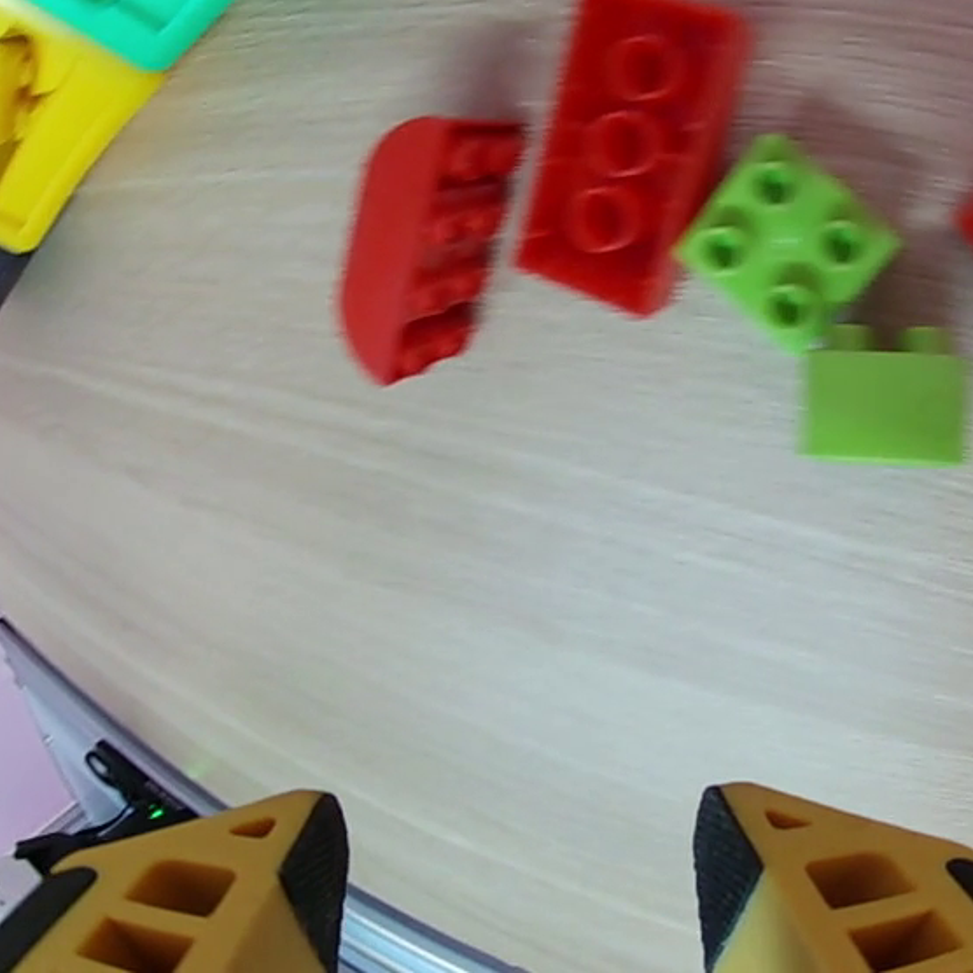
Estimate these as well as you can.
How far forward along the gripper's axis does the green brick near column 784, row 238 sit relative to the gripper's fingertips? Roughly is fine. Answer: 7 cm
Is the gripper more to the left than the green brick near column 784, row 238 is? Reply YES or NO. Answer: YES
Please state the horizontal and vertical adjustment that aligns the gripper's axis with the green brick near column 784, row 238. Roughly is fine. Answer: right 5 cm; up 6 cm
